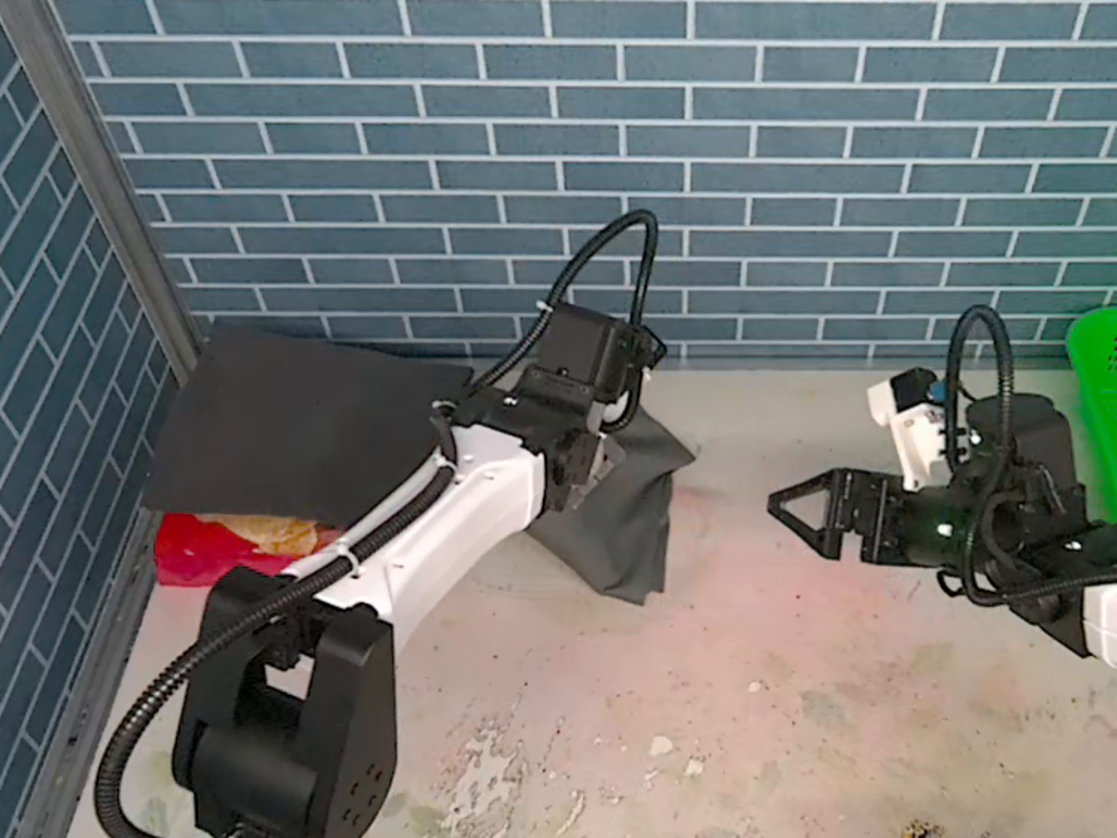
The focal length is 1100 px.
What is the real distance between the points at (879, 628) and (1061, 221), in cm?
46.3
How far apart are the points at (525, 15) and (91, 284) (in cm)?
50.4
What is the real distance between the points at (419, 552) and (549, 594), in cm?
47.5
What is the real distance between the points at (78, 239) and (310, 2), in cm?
33.4
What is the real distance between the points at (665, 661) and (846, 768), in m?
0.187
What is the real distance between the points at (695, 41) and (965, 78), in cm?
24.9
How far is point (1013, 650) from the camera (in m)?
1.015
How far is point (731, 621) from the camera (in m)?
1.041
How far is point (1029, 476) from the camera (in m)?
0.690
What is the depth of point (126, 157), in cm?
106.0
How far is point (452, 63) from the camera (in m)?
0.990
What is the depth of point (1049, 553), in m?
0.692
